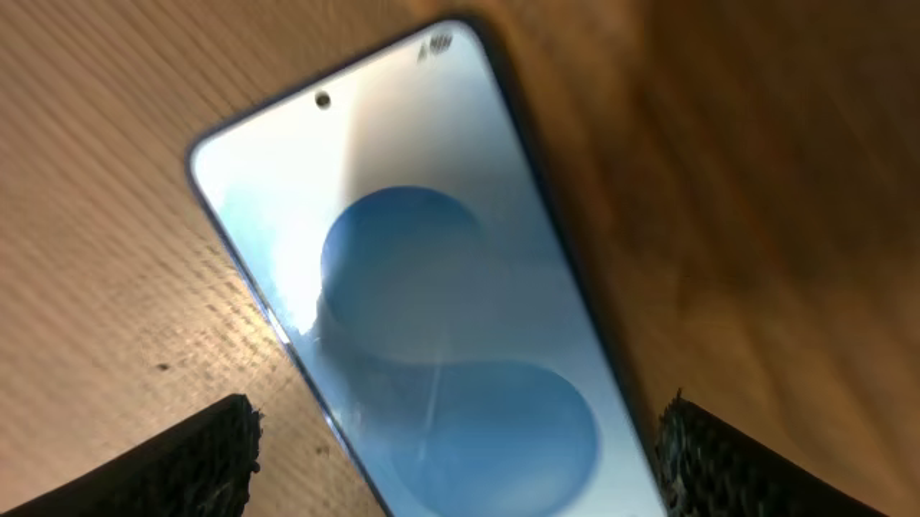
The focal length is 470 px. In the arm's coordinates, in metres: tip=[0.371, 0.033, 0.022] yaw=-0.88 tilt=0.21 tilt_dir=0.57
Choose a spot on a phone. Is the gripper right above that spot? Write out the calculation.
Phone: pixel (365, 184)
Where the gripper would land: (457, 361)
Offset right in the picture ≈ -0.022 m
Offset up in the picture ≈ 0.045 m
Picture right, in the arm's axes = (cos(yaw), sin(yaw)) = (cos(-0.88), sin(-0.88)) = (0.637, -0.771)
Picture up, in the arm's axes = (-sin(yaw), cos(yaw)) = (0.771, 0.637)
Move = offset right × picture right + offset up × picture up = -0.022 × (0.637, -0.771) + 0.045 × (0.771, 0.637) = (0.021, 0.046) m
New position = tip + move = (0.371, 0.033) + (0.021, 0.046) = (0.392, 0.079) m
Length of the move = √(0.021² + 0.046²) = 0.051 m
Lined up (within 0.02 m)? 0.051 ≥ 0.02, so no
